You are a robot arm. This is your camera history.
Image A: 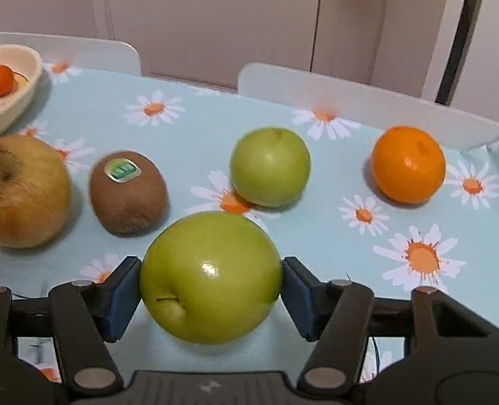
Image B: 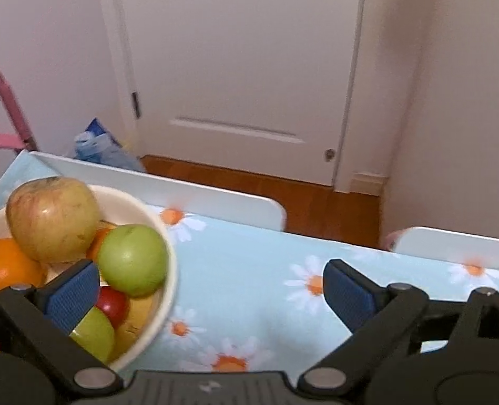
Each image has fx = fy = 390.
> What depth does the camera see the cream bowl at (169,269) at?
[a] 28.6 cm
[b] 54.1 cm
a
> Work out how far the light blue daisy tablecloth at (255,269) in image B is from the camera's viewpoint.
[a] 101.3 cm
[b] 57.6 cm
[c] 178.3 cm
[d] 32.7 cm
d
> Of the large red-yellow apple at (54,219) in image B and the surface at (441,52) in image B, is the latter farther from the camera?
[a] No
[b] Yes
b
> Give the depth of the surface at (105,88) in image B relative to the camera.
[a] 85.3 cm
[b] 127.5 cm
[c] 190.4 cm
b
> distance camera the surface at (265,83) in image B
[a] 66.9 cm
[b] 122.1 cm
b
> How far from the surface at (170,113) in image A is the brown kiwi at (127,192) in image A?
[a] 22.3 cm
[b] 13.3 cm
b
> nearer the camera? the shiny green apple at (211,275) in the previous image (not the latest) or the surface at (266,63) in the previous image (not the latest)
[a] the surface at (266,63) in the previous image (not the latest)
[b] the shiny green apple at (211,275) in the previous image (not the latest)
b
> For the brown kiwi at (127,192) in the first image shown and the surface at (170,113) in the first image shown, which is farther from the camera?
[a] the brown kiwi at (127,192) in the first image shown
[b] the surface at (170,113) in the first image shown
b
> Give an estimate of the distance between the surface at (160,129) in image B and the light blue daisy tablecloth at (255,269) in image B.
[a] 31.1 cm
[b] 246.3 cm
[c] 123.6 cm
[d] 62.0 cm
c
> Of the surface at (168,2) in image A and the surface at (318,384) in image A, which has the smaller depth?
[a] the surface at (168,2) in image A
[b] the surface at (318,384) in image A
b
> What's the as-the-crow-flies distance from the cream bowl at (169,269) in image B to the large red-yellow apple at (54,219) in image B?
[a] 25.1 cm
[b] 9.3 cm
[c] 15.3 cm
b
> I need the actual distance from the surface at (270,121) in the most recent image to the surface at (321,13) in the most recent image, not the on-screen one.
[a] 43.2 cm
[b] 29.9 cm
a
